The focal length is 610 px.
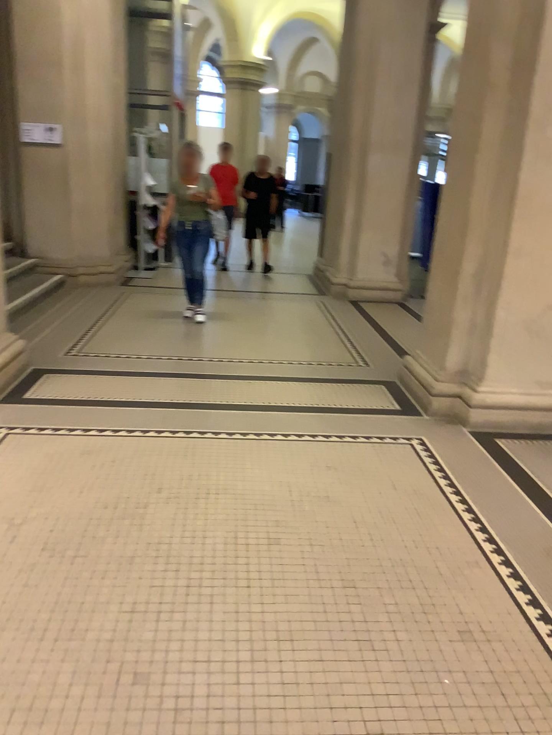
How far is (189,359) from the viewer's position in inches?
183

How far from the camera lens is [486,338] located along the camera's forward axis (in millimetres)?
3791

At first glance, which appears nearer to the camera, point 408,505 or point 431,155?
point 408,505

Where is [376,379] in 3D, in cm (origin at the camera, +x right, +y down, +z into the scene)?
(76, 15, 456)

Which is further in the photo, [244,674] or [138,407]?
[138,407]

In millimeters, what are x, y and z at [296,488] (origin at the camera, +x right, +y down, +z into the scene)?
(102, 621, 2947)

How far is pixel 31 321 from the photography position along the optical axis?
499cm

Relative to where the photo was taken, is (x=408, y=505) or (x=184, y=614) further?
(x=408, y=505)

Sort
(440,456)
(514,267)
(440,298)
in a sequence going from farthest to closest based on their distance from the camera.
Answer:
1. (440,298)
2. (514,267)
3. (440,456)

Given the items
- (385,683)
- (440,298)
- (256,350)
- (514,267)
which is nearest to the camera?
(385,683)

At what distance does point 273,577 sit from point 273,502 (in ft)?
1.81

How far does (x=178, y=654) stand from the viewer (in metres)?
1.88

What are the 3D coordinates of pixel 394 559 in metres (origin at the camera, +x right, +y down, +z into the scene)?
(0.47, 0.80, 2.42)

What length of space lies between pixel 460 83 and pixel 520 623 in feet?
9.56

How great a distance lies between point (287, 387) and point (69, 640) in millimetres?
2556

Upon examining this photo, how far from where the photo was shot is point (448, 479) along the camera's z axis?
3.11 meters

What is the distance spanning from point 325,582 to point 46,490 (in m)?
1.34

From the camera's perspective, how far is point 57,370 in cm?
430

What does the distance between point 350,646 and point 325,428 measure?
1.79 metres

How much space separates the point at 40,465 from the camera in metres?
2.99

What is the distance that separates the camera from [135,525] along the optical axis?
8.33 ft

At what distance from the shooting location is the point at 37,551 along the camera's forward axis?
2.33m

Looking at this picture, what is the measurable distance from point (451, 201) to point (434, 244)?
30 centimetres
